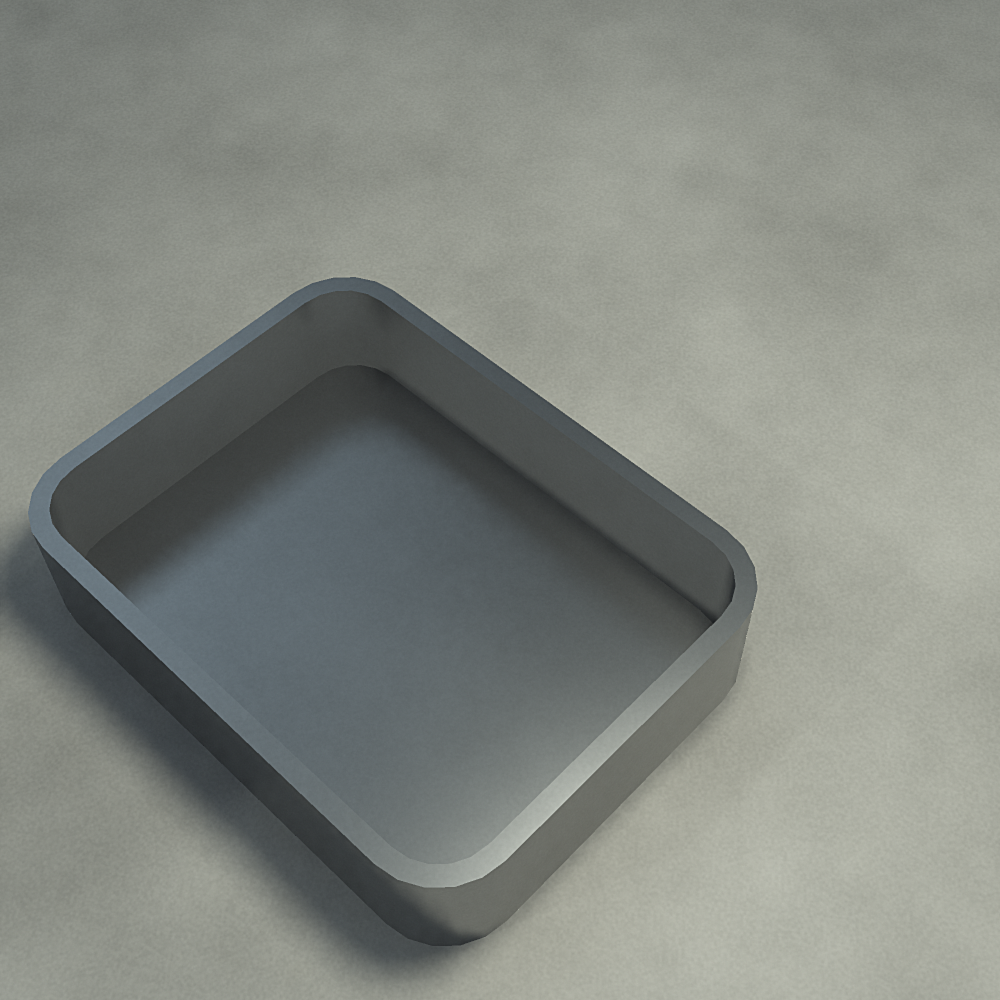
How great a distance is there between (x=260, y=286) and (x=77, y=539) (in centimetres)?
8.6

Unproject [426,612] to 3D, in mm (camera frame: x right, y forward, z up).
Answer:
(-15, 306, -23)

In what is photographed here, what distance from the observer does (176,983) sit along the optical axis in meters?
0.27

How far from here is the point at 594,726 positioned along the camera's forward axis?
0.29 meters

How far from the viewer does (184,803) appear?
0.29 metres

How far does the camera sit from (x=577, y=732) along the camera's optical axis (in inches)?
11.41

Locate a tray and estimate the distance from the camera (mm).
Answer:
(398,599), 308 mm

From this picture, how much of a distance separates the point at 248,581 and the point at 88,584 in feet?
0.13

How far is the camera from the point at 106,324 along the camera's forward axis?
0.36m

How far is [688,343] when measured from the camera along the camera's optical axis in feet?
1.16

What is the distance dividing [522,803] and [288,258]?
156mm

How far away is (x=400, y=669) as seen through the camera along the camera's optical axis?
11.75 inches

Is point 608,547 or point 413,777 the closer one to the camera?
point 413,777

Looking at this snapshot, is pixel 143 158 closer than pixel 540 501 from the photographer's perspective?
No

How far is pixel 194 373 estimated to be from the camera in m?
0.31

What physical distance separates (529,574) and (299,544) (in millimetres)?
49

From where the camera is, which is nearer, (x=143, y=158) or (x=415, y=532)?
(x=415, y=532)

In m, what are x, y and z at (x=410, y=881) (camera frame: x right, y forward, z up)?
(-0.015, 0.247, -0.062)
